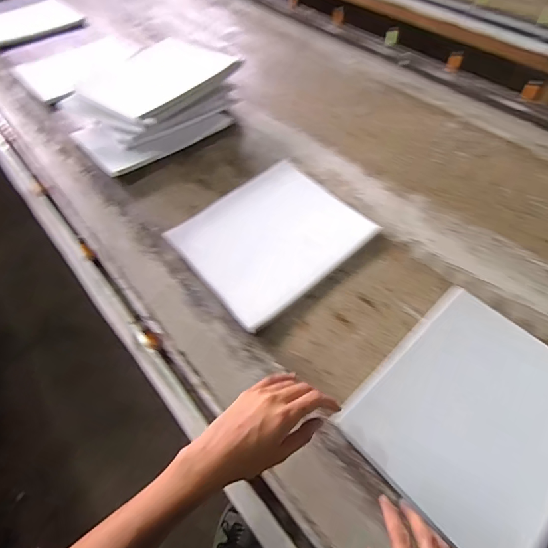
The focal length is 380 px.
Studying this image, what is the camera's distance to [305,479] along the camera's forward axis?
17.68 inches

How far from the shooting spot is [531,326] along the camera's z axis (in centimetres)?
52.6

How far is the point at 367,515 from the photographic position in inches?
16.60

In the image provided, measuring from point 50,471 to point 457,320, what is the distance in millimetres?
1116

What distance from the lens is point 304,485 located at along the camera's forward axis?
44.5cm

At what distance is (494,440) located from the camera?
1.471 ft

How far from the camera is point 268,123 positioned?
81.5 cm

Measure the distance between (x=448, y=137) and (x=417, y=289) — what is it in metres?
0.386

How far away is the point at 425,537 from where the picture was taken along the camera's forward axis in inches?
12.64

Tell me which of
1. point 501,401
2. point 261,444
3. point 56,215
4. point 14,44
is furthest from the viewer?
point 14,44

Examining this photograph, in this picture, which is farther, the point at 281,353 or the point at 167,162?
the point at 167,162

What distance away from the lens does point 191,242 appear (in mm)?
608

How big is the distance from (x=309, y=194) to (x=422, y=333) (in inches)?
11.68

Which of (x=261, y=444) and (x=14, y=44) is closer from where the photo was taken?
(x=261, y=444)

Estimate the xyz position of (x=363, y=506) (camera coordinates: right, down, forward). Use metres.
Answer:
(0.097, 0.250, 0.427)

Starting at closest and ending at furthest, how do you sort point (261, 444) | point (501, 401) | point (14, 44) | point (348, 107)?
point (261, 444), point (501, 401), point (348, 107), point (14, 44)

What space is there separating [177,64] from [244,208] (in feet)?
1.649

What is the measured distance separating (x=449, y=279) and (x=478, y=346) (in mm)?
114

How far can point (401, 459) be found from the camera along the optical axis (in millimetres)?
444

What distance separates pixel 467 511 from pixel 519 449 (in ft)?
0.309

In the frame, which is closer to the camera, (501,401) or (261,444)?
(261,444)

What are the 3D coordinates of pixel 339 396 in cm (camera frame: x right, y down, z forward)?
(8.3, 15.2, 48.5)

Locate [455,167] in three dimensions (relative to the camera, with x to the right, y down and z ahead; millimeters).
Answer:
(351, -206, 706)
